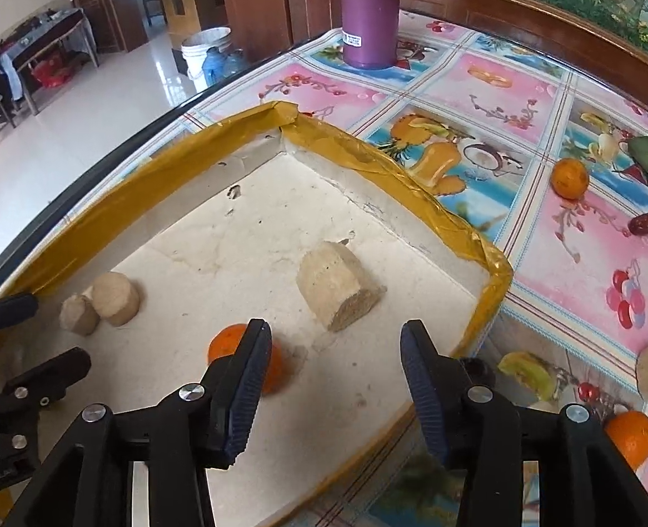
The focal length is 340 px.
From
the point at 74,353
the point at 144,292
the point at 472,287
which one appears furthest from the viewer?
the point at 144,292

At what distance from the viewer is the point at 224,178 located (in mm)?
222

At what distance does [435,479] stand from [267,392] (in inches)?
3.58

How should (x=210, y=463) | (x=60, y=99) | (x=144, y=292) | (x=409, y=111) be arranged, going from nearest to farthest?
(x=210, y=463) < (x=144, y=292) < (x=409, y=111) < (x=60, y=99)

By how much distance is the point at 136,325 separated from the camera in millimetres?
178

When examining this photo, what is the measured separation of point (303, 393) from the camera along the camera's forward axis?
0.509 feet

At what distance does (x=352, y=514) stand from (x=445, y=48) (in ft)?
1.49

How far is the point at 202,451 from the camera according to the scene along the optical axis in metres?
0.07

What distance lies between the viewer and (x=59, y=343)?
0.17m

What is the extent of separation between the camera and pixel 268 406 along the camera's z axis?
15.3 cm

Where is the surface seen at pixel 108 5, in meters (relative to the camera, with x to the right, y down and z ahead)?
(-2.171, -2.473, 2.131)

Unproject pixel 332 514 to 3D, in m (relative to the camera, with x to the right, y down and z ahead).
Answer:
(0.003, 0.114, 0.124)

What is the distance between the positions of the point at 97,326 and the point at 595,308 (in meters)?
0.31

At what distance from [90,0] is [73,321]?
4090 millimetres

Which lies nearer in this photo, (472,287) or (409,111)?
(472,287)

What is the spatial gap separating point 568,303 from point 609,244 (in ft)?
0.24

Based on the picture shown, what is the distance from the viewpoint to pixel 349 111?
27.9 centimetres

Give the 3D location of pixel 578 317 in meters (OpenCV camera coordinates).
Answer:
(0.151, 0.035, 0.161)

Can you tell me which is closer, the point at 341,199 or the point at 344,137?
the point at 344,137

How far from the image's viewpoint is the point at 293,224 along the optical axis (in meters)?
0.21

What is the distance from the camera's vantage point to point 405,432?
143 mm

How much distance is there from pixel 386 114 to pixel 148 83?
8.278 ft

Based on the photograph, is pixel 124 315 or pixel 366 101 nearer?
pixel 124 315
